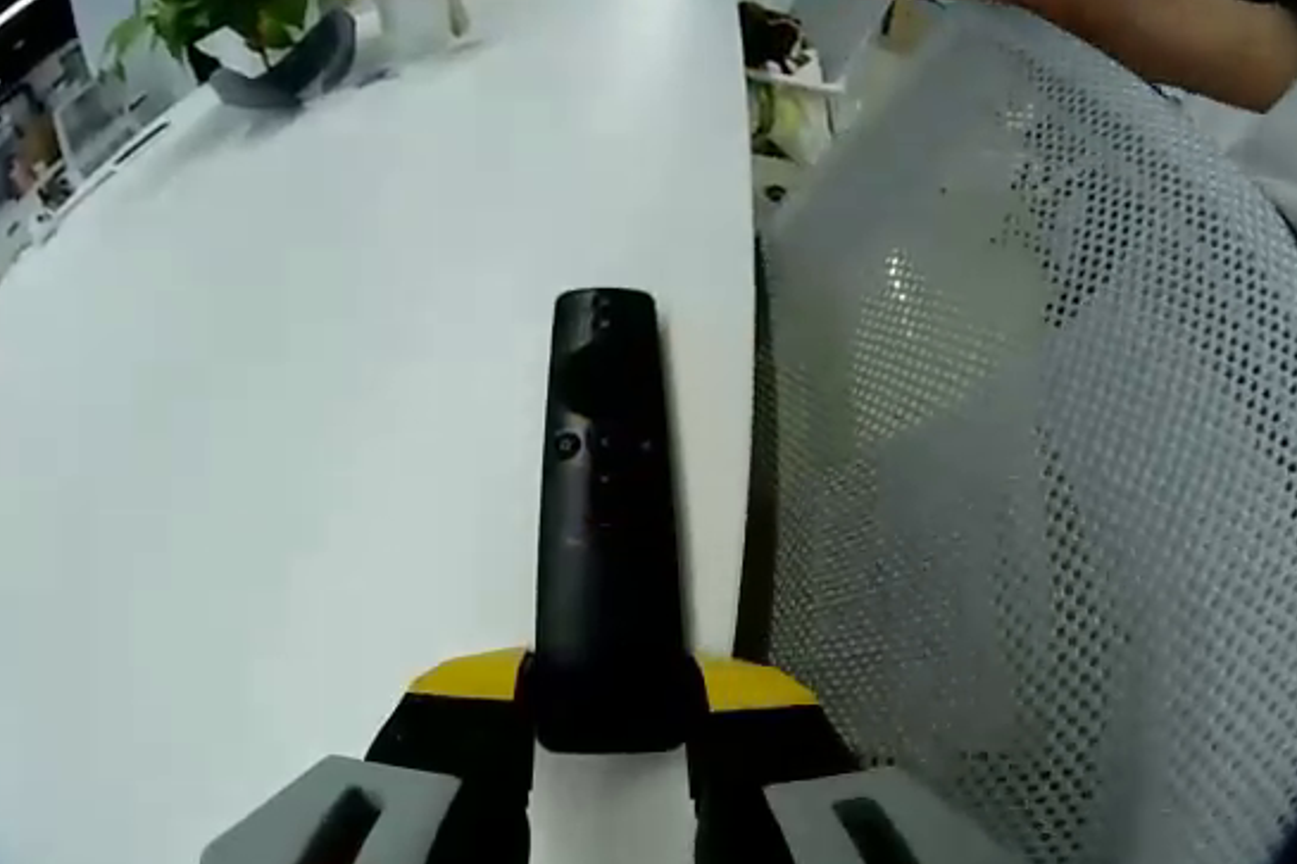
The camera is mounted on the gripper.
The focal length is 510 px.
the long black remote width: 33 millimeters
